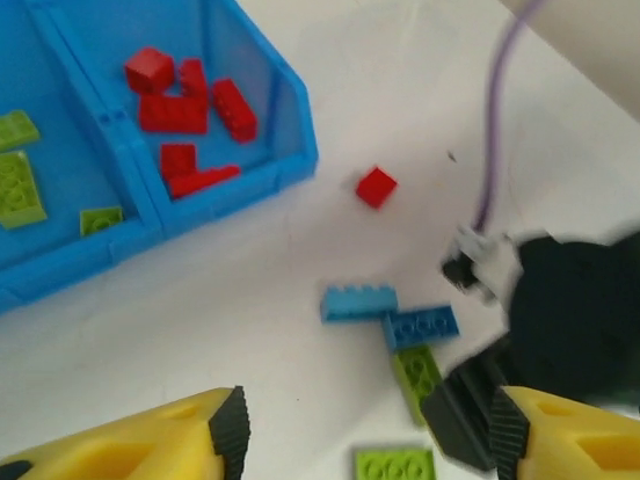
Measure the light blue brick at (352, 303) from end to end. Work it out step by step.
Actual size ≈ 6.7 cm
Edges: (320, 303), (398, 303)
Size in the image = 398 - 320 = 78 px
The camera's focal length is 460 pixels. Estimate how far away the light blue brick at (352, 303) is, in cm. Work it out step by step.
Depth = focal length × actual size / size in the image = 460 × 6.7 / 78 = 39.5 cm
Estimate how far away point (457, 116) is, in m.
0.585
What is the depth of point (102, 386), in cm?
34.1
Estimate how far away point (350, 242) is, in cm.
45.5
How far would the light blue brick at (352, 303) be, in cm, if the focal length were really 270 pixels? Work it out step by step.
Depth = focal length × actual size / size in the image = 270 × 6.7 / 78 = 23.2 cm
